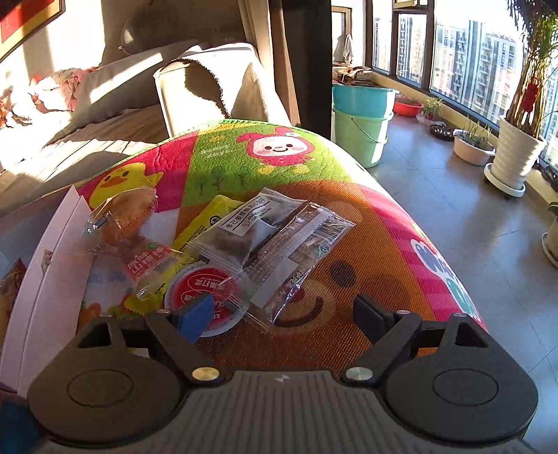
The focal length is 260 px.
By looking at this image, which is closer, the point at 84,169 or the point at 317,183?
the point at 317,183

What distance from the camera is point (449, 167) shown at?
4.474 ft

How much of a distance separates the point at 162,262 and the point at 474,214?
1.376 meters

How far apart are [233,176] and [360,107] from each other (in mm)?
1076

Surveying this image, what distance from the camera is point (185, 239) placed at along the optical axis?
20.1 centimetres

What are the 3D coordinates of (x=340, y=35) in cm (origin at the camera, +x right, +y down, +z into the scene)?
(77.8, -269.7, 269.3)

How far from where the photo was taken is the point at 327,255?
7.59 inches

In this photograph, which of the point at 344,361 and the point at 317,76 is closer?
the point at 344,361

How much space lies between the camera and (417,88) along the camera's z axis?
218.0 cm

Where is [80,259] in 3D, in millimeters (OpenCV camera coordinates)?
(-188, 22, 188)

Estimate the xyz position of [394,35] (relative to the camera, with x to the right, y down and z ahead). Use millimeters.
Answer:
(1366, -2439, 2253)

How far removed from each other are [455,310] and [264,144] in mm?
299

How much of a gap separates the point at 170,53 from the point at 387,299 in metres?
1.274

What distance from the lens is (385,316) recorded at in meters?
0.096

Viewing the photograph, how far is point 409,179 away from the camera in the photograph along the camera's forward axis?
50.20 inches

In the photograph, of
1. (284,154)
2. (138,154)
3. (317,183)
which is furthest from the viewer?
(138,154)

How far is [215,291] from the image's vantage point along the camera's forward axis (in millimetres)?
166

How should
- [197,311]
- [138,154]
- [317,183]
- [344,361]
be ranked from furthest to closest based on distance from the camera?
1. [138,154]
2. [317,183]
3. [344,361]
4. [197,311]

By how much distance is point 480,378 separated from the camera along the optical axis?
0.043 meters

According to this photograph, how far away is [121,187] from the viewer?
310mm

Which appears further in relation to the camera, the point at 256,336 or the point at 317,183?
the point at 317,183

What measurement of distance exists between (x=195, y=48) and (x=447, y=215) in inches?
51.65

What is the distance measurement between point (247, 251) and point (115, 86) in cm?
128.2
